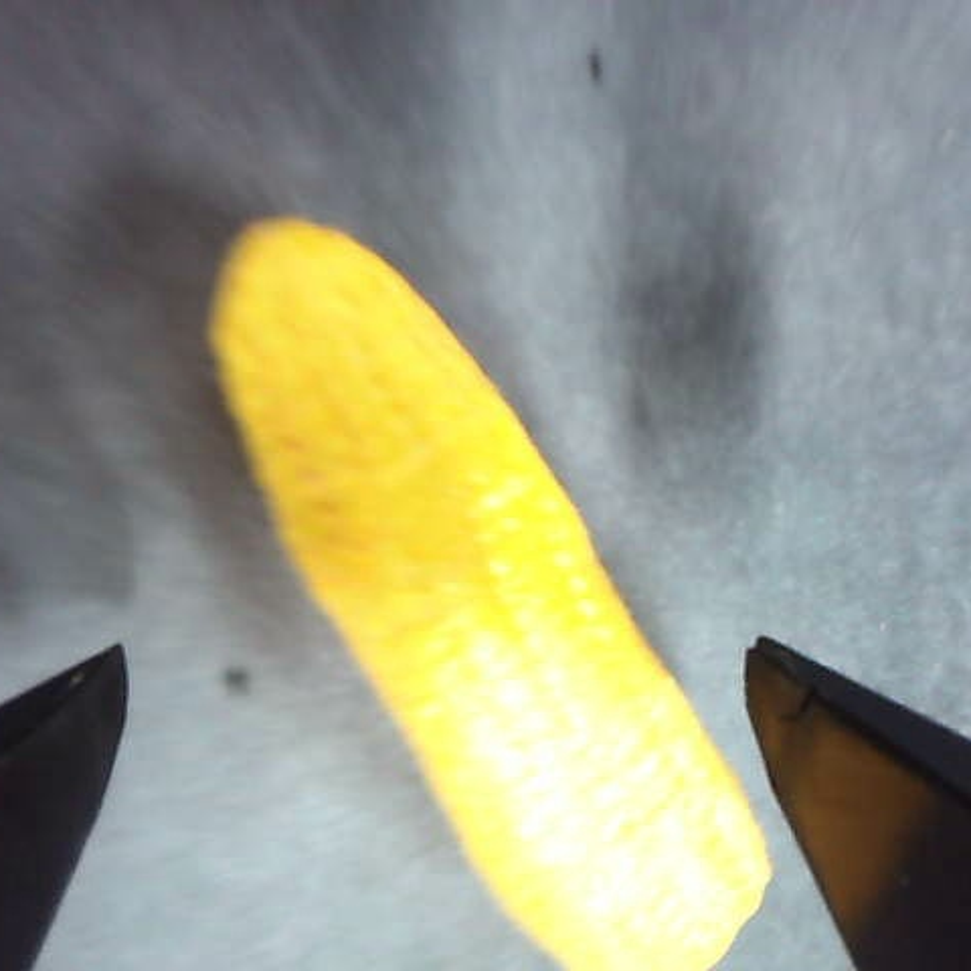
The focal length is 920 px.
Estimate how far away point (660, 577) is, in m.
0.17
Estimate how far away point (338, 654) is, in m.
0.16
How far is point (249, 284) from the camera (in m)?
0.12
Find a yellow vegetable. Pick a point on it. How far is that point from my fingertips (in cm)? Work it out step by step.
Where the fingertips would meet: at (439, 672), depth ≈ 13.3 cm
Yellow vegetable: at (431, 531), depth ≈ 11.8 cm
Ahead = object depth − fingertip depth = 11.8 − 13.3 = -1.5 cm
Right of the fingertips ≈ -0.1 cm
Down from the fingertips ≈ -2.1 cm
Distance = √(ahead² + right² + down²) = √((-1.5)² + (-0.1)² + (-2.1)²) = 2.6 cm
